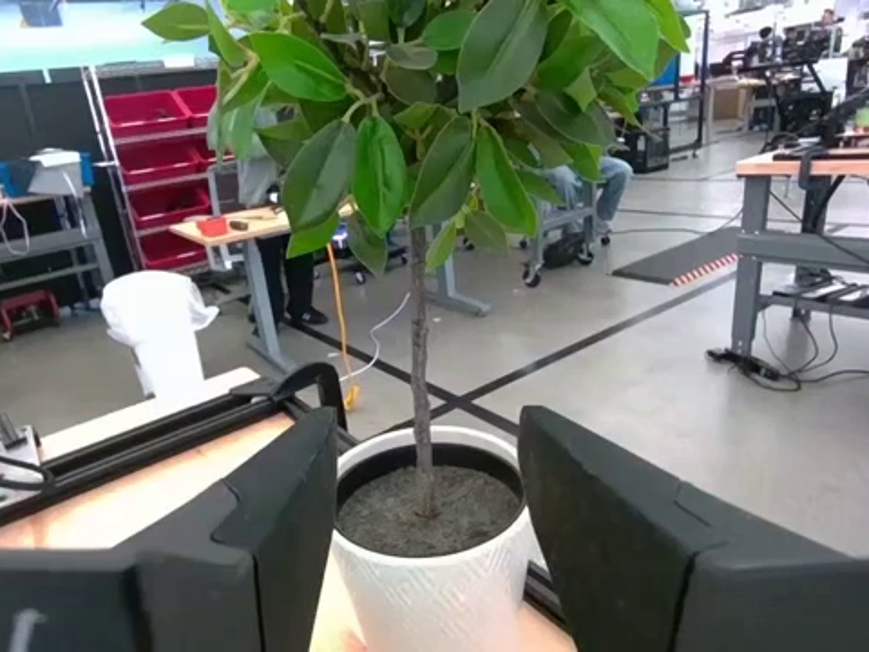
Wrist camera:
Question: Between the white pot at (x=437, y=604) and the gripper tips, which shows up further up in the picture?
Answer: the gripper tips

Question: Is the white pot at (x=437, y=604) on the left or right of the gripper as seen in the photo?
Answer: right

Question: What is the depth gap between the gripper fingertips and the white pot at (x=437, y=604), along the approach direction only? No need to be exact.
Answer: 14 cm

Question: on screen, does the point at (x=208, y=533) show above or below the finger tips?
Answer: below

